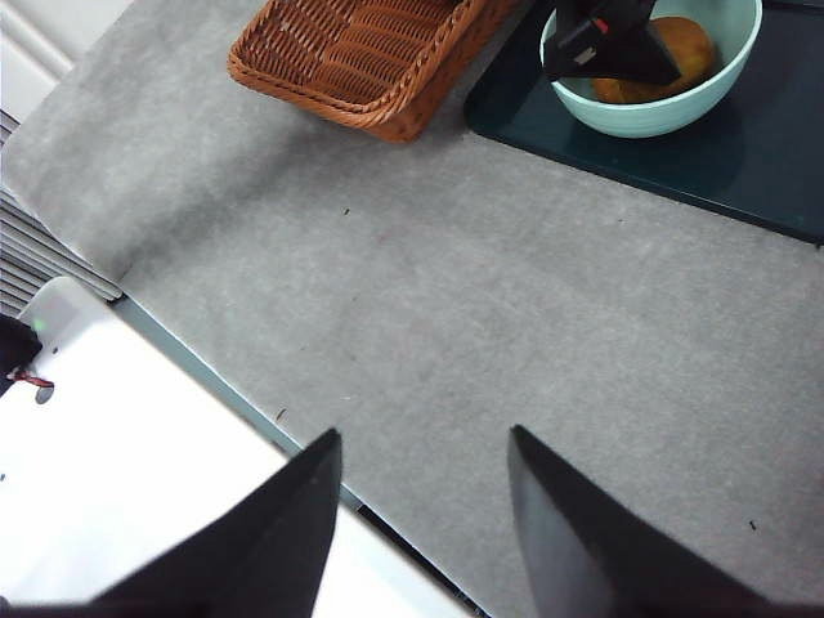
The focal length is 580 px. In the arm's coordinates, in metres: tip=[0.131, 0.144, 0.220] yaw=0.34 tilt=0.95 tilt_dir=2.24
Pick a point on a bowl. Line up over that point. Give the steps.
Bowl: at (730, 22)
Going straight down, the gripper lands at: (585, 554)
Offset right in the picture ≈ 0.125 m
Offset up in the picture ≈ 0.275 m
Picture right, in the arm's axes = (cos(yaw), sin(yaw)) = (cos(0.34), sin(0.34)) = (0.943, 0.333)
Picture up, in the arm's axes = (-sin(yaw), cos(yaw)) = (-0.333, 0.943)
Move = offset right × picture right + offset up × picture up = 0.125 × (0.943, 0.333) + 0.275 × (-0.333, 0.943) = (0.026, 0.301) m
Target = tip + move = (0.131, 0.144) + (0.026, 0.301) = (0.157, 0.445) m
Length of the move = √(0.026² + 0.301²) = 0.302 m
Lined up before moving (within 0.02 m)? 0.302 ≥ 0.02, so no
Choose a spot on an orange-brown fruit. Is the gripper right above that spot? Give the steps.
Orange-brown fruit: at (685, 37)
Going straight down, the gripper lands at: (585, 554)
Offset right in the picture ≈ 0.098 m
Offset up in the picture ≈ 0.265 m
Picture right, in the arm's axes = (cos(yaw), sin(yaw)) = (cos(0.34), sin(0.34)) = (0.943, 0.333)
Picture up, in the arm's axes = (-sin(yaw), cos(yaw)) = (-0.333, 0.943)
Move = offset right × picture right + offset up × picture up = 0.098 × (0.943, 0.333) + 0.265 × (-0.333, 0.943) = (0.004, 0.283) m
Target = tip + move = (0.131, 0.144) + (0.004, 0.283) = (0.135, 0.427) m
Length of the move = √(0.004² + 0.283²) = 0.283 m
Lined up (within 0.02 m)? 0.283 ≥ 0.02, so no
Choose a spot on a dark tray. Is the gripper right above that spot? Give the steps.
Dark tray: at (748, 164)
Going straight down, the gripper lands at: (585, 554)
Offset right in the picture ≈ 0.119 m
Offset up in the picture ≈ 0.203 m
Picture right, in the arm's axes = (cos(yaw), sin(yaw)) = (cos(0.34), sin(0.34)) = (0.943, 0.333)
Picture up, in the arm's axes = (-sin(yaw), cos(yaw)) = (-0.333, 0.943)
Move = offset right × picture right + offset up × picture up = 0.119 × (0.943, 0.333) + 0.203 × (-0.333, 0.943) = (0.045, 0.231) m
Target = tip + move = (0.131, 0.144) + (0.045, 0.231) = (0.176, 0.375) m
Length of the move = √(0.045² + 0.231²) = 0.235 m
Lined up (within 0.02 m)? 0.235 ≥ 0.02, so no
